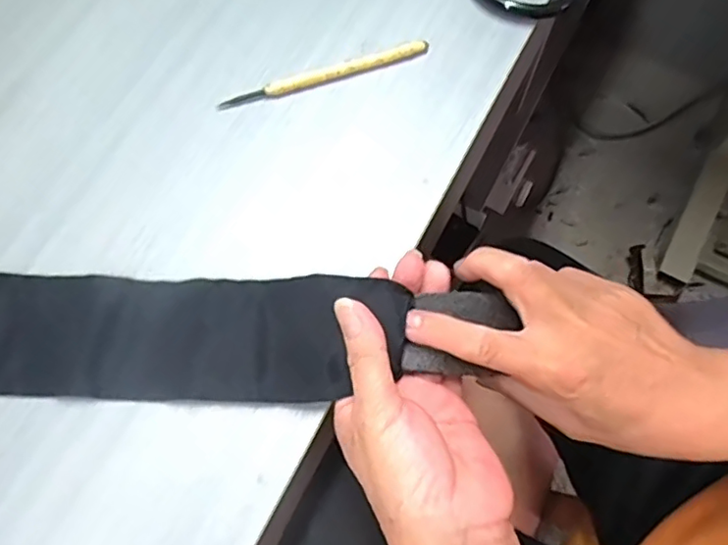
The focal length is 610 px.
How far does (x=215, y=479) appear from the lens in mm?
328

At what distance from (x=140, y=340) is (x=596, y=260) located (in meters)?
1.00

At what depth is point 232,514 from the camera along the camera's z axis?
32.4 cm

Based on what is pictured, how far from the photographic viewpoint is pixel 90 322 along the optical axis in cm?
35.5

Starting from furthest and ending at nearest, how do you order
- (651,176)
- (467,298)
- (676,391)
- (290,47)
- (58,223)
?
(651,176) → (290,47) → (58,223) → (467,298) → (676,391)

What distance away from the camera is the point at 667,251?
44.49 inches

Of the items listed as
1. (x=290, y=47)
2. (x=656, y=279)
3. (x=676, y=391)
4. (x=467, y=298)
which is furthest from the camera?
(x=656, y=279)

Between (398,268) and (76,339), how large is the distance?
19.1 centimetres

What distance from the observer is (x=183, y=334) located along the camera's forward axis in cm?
35.0

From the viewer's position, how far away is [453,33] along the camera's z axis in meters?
0.43

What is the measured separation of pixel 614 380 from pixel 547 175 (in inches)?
37.72

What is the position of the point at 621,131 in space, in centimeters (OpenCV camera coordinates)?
(53.4, -29.2, 126.1)

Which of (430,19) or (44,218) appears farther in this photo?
(430,19)

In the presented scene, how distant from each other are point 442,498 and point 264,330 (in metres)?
0.14

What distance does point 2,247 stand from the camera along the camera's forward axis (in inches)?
14.53

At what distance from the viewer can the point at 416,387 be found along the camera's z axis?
32.6 cm

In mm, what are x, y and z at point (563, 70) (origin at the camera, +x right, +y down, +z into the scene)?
(405, -411, 1233)

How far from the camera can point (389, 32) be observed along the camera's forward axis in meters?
0.43

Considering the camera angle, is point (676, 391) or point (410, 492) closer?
point (410, 492)

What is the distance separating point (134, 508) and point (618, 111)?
3.967 feet

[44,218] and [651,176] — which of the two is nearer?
[44,218]

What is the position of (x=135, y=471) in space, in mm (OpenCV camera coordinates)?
(-124, 108, 330)

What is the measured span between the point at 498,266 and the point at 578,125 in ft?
3.54
